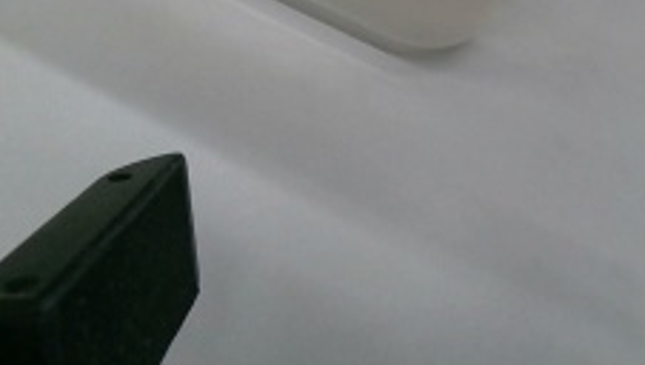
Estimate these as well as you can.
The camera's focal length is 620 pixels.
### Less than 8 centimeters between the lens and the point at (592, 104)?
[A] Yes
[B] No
B

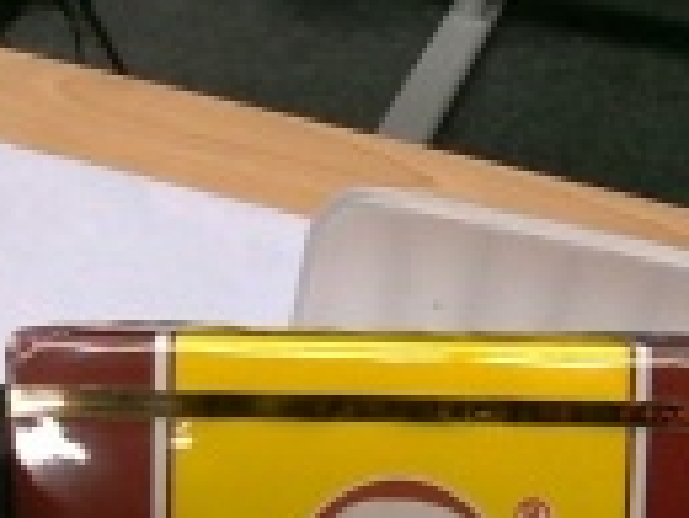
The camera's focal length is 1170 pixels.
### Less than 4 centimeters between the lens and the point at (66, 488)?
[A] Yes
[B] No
B

